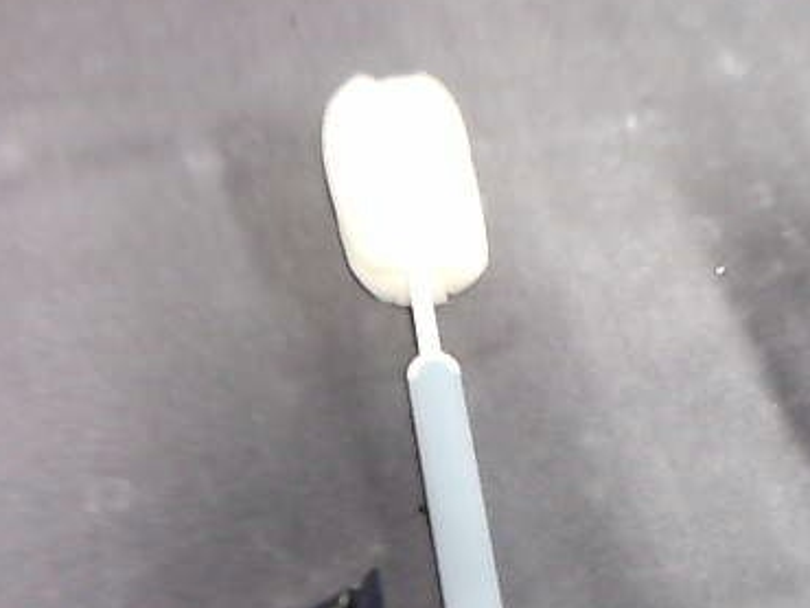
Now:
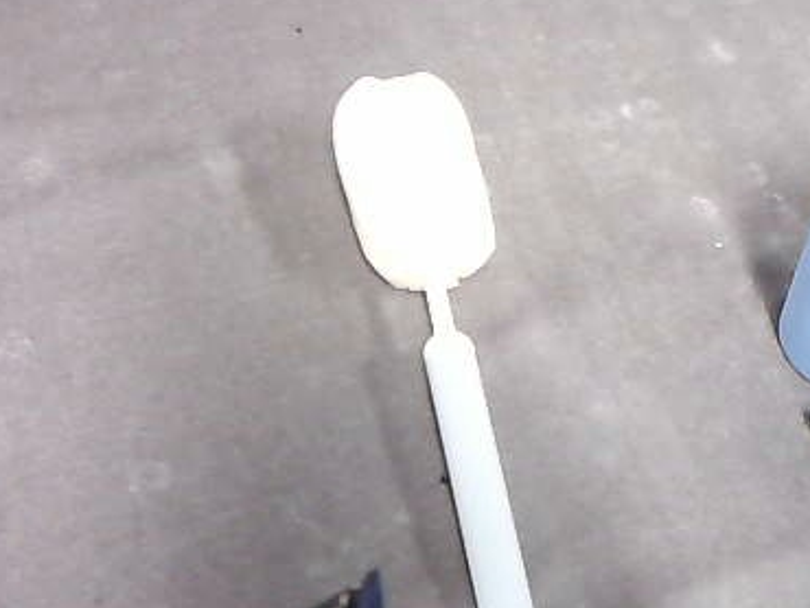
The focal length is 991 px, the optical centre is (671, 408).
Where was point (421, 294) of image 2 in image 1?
[407, 309]
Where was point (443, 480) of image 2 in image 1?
[421, 509]
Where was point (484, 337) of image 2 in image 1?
[471, 359]
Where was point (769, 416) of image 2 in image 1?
[766, 453]
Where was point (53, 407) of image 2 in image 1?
[10, 416]
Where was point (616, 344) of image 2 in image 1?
[610, 370]
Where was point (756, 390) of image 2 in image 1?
[753, 424]
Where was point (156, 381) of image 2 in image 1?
[122, 392]
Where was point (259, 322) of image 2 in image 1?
[235, 332]
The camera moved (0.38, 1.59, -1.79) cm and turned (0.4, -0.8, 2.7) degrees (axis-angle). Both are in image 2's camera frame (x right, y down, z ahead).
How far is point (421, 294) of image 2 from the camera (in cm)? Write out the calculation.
Match in image 1: (407, 309)
Lens distortion: small
Corrected for the turn = (407, 309) rotated by (-0.4, 0.8, -2.7) degrees = (418, 328)
Disparity in y = 328 − 294 = 34 px
Pixels from centre = 328 − 408 = -80 px
Depth = (focal length × move down − pixels from centre × move ahead) ÷ disparity = (991 × 1.59 − (-80) × (-1.79)) ÷ 34 = (1575.69 − 143.2) ÷ 34 = 1432.49 ÷ 34 = 42.1 cm
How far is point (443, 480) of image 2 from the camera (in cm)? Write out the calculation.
Match in image 1: (421, 509)
Lens distortion: small
Corrected for the turn = (421, 509) rotated by (-0.4, 0.8, -2.7) degrees = (441, 527)
Disparity in y = 527 − 480 = 47 px
Pixels from centre = 527 − 408 = 119 px
Depth = (focal length × move down − pixels from centre × move ahead) ÷ disparity = (991 × 1.59 − 119 × (-1.79)) ÷ 47 = (1575.69 − (-213.01)) ÷ 47 = 1788.7 ÷ 47 = 38.1 cm
